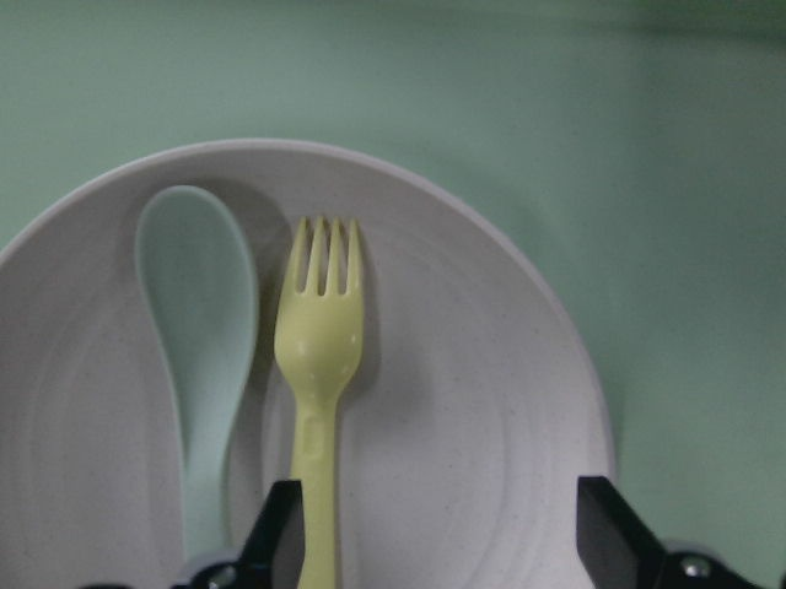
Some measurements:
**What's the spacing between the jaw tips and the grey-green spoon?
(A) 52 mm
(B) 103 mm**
(B)

